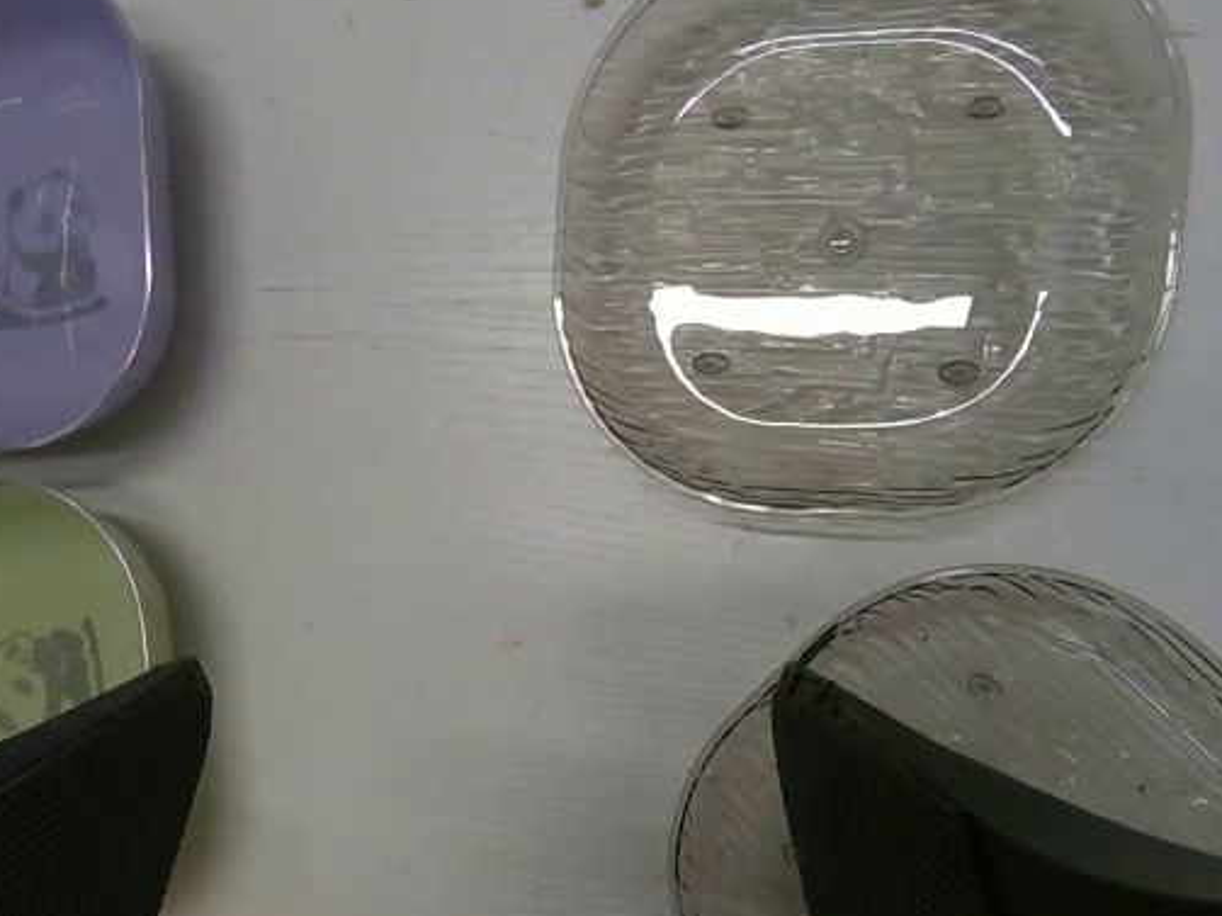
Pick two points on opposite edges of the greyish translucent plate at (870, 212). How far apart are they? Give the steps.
Actual span ≈ 15.3 cm
Edges: (559, 247), (1179, 247)
Span in pixels = 1179 - 559 = 620 px
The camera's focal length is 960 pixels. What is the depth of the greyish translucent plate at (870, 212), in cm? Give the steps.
Distance = focal length × actual span / span in pixels = 960 × 15.3 / 620 = 23.7 cm
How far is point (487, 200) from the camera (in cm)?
27.2
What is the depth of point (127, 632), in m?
0.312
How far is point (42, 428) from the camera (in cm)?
30.1
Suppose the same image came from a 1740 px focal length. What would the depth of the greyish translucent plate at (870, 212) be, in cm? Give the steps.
Distance = focal length × actual span / span in pixels = 1740 × 15.3 / 620 = 42.9 cm
